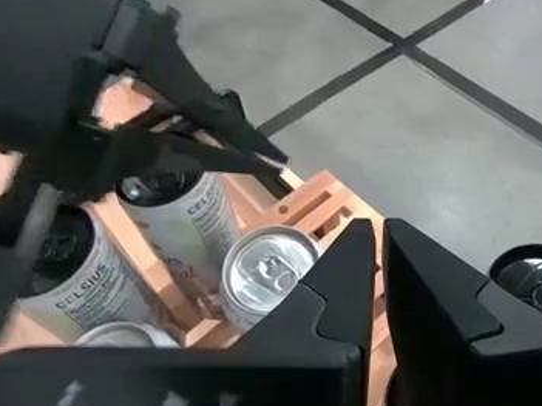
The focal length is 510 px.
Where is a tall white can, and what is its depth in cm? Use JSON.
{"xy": [175, 203], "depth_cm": 27.3}
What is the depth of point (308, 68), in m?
2.097
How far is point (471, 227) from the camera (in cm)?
156.3
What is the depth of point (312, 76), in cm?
206.7
